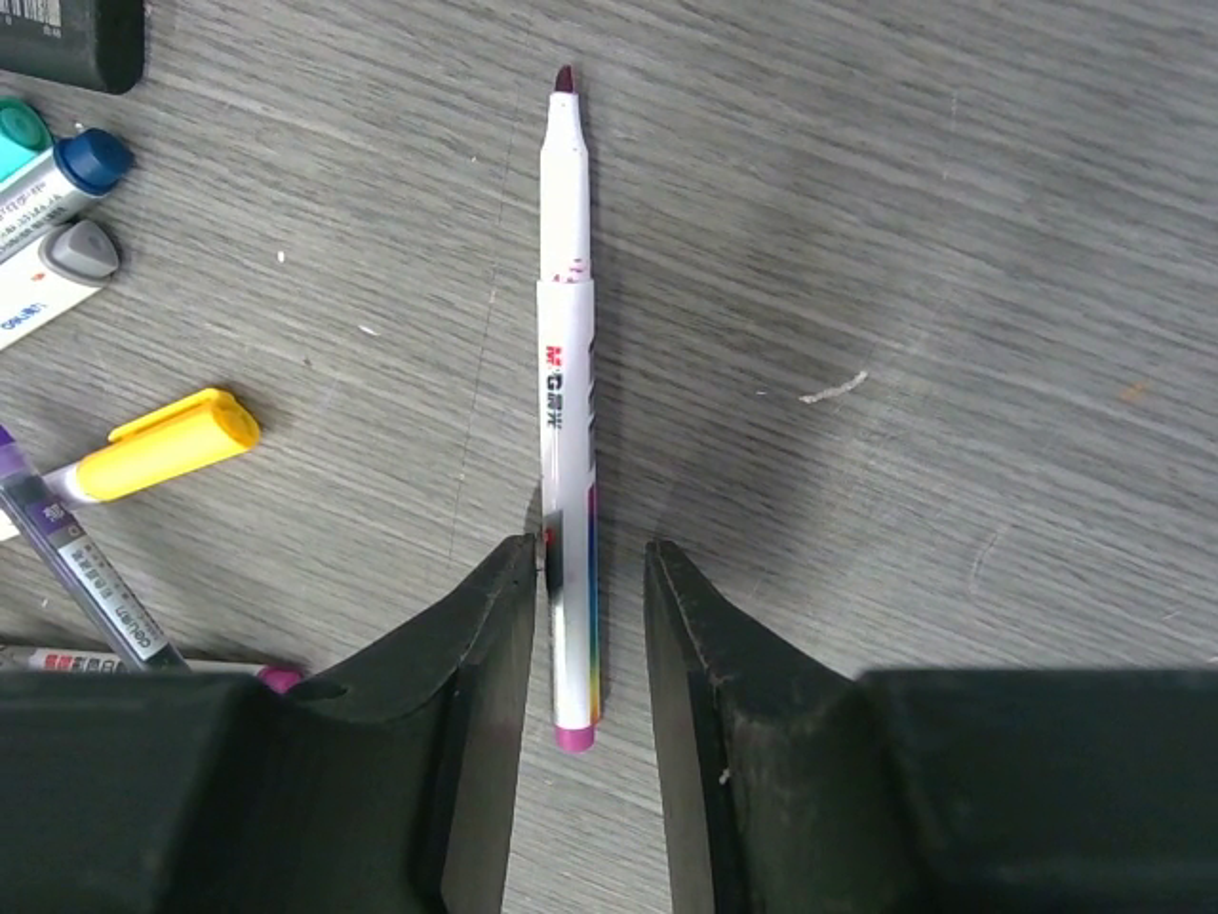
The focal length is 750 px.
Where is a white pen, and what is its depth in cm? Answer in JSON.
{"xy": [564, 286], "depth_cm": 12.9}
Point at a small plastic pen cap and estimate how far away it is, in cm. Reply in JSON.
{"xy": [200, 429], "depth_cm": 14.8}
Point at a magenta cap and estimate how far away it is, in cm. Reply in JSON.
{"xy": [573, 741], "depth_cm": 15.9}
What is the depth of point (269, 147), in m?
0.136
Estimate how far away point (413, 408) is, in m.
0.149
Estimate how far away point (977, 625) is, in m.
0.143
